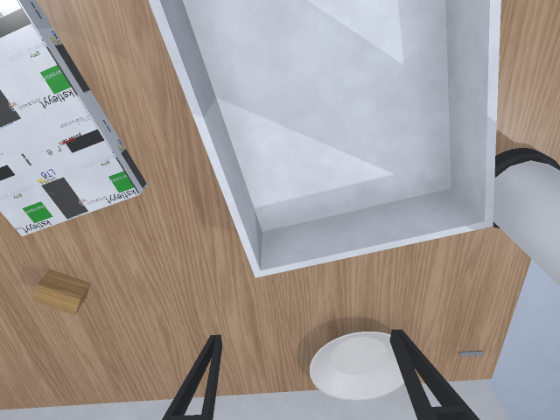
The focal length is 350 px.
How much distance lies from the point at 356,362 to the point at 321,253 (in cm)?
26.8

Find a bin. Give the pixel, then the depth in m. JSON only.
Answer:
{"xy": [341, 119], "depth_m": 0.351}

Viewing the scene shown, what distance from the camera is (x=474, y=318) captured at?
493mm

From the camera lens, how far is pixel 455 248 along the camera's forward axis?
1.422 feet

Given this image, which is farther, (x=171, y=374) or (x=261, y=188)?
(x=171, y=374)

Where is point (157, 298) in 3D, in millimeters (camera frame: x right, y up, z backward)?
(-162, -117, -466)

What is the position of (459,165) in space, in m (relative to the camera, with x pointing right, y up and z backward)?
(0.180, 0.044, -0.353)

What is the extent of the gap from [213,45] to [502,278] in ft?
1.457

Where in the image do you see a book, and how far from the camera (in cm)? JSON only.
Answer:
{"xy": [52, 130], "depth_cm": 33.0}

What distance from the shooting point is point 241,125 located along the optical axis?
35.2cm

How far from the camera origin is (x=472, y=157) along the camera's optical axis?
1.051ft

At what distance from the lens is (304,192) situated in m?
0.389

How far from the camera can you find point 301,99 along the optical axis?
0.341 metres

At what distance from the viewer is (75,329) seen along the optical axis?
49.2 centimetres

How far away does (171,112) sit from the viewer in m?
0.348

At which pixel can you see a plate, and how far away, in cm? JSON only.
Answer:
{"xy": [356, 367], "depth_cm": 53.3}

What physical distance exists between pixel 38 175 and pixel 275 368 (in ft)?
1.338

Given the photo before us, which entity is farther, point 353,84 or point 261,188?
point 261,188

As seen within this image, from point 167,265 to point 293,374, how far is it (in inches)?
10.50

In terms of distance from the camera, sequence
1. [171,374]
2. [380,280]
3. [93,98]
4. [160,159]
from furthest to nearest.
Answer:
1. [171,374]
2. [380,280]
3. [160,159]
4. [93,98]

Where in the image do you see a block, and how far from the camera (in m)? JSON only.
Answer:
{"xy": [61, 291], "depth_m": 0.423}
